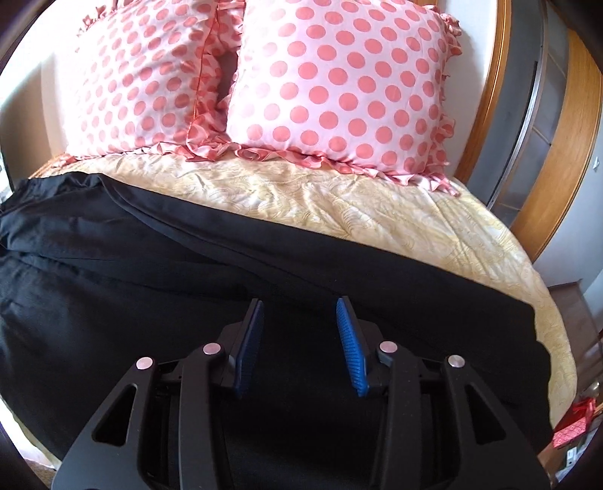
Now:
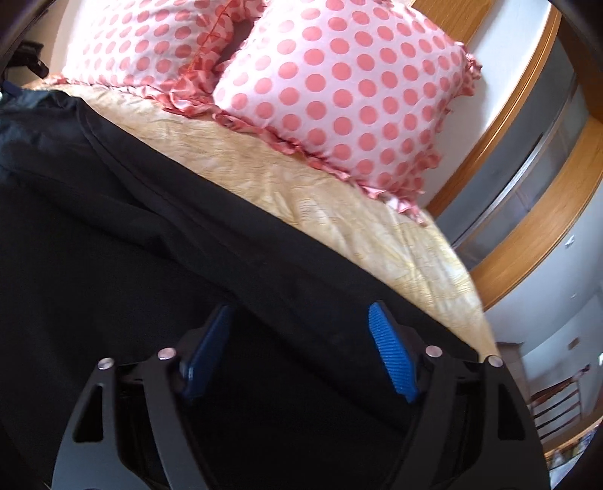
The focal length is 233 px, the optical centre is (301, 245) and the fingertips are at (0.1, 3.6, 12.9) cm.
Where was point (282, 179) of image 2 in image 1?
[321, 195]
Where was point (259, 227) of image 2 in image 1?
[317, 249]
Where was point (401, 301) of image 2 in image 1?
[453, 278]
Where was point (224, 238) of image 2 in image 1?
[292, 269]
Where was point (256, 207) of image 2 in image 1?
[307, 231]
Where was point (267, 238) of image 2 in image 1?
[327, 258]
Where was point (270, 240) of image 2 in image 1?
[331, 259]
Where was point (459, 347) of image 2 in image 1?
[513, 306]
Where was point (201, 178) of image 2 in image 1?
[247, 218]
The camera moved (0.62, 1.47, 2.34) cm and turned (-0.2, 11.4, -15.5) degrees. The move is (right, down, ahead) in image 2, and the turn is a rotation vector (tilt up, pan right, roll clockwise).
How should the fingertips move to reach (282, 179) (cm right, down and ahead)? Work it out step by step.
In image 1: (321, 195)
Lens distortion: too large to triangulate
Depth by eye ≈ 25.9 cm
Right of the camera ≈ -2.1 cm
Down from the camera ≈ -7.6 cm
From the fingertips = (right, down, depth) - fingertips = (-2.1, -7.6, 25.9) - (0.1, 3.6, 12.9) = (-2.2, -11.2, 13.0) cm
Between the fingers? no
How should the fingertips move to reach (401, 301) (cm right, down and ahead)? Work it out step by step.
In image 1: (453, 278)
Lens distortion: too large to triangulate
Depth by eye ≈ 17.8 cm
Right of the camera ≈ 8.5 cm
Down from the camera ≈ 4.7 cm
From the fingertips = (right, down, depth) - fingertips = (8.5, 4.7, 17.8) - (0.1, 3.6, 12.9) = (8.4, 1.1, 4.9) cm
Between the fingers? no
